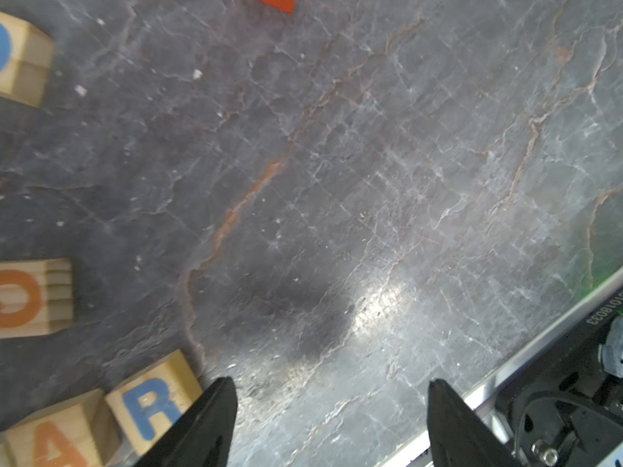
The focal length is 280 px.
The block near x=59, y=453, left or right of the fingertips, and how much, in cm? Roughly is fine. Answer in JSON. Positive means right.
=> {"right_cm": -12}
